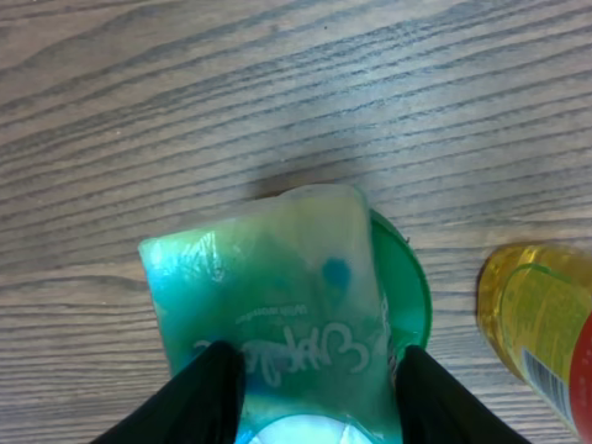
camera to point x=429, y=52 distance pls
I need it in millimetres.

181

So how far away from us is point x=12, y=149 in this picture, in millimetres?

204

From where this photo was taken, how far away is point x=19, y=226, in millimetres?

209

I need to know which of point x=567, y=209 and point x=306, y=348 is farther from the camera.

point x=567, y=209

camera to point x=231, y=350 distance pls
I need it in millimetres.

91

